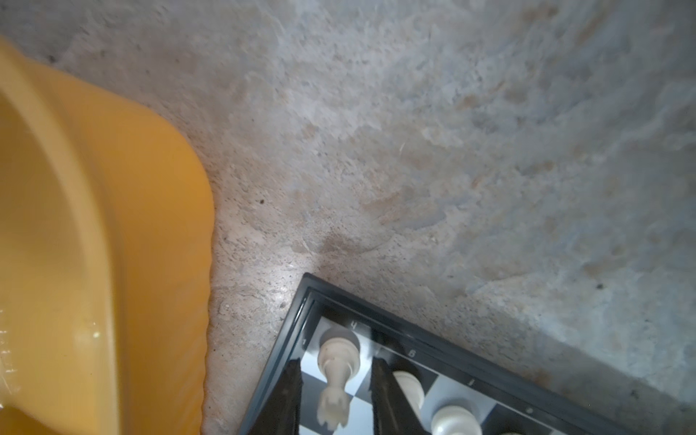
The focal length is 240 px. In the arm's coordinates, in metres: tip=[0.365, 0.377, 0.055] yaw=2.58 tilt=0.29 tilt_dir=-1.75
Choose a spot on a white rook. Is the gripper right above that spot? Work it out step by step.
White rook: pixel (338, 357)
Spot straight below the gripper: (332, 374)
Offset right in the image ≈ 0.002 m
Offset up in the image ≈ 0.004 m
Image right, in the arm's axes = (cos(yaw), sin(yaw)) = (cos(2.58), sin(2.58)) = (-0.846, 0.533)
Image up, in the arm's axes = (-sin(yaw), cos(yaw)) = (-0.533, -0.846)
Move = offset right * image right + offset up * image up = 0.002 * (-0.846, 0.533) + 0.004 * (-0.533, -0.846) = (-0.004, -0.002) m
Target = tip + move = (0.365, 0.377) + (-0.004, -0.002) = (0.361, 0.375) m
Length of the move = sqrt((-0.004)^2 + (-0.002)^2) = 0.004 m
Lined up (within 0.02 m)? 0.004 < 0.02, so yes
